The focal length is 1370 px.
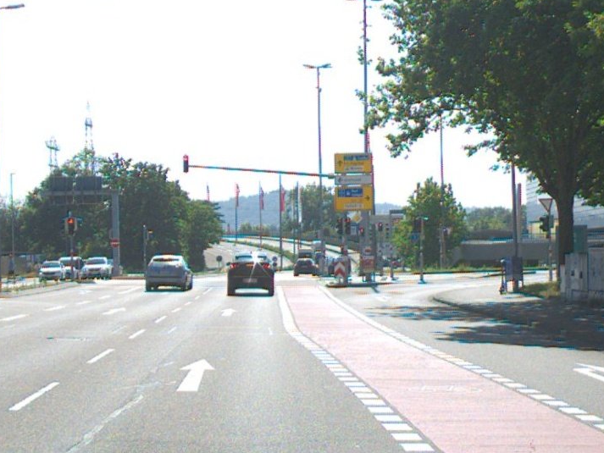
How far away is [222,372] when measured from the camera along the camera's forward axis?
59.7ft

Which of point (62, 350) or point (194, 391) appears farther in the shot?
point (62, 350)

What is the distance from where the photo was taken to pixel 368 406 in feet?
46.5

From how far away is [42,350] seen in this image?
22.5 metres

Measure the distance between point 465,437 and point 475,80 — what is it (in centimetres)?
2216

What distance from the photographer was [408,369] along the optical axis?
741 inches

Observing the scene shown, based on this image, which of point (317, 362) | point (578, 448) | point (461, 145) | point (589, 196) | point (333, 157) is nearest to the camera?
point (578, 448)

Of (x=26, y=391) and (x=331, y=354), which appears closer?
(x=26, y=391)

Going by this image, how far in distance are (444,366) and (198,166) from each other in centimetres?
5127

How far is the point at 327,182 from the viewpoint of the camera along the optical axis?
7051cm

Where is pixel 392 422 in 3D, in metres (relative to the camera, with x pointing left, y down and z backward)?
(-0.86, 1.75, -12.83)

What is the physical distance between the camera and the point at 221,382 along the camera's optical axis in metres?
17.0

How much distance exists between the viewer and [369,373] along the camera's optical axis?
18304mm

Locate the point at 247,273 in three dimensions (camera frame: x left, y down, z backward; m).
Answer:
(2.11, 1.77, -53.82)

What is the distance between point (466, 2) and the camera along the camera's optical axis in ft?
108

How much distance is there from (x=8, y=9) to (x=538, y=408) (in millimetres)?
40576

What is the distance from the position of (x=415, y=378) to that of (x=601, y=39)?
12825 mm

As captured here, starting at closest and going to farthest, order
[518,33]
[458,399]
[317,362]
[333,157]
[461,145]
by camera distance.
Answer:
[458,399] < [317,362] < [518,33] < [461,145] < [333,157]

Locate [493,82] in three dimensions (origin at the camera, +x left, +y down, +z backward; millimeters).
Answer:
(-5199, -3736, -37024)

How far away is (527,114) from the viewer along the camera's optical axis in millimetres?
39659

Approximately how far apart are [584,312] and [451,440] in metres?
23.5

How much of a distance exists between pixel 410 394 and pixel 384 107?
2920cm

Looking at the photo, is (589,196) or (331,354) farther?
(589,196)
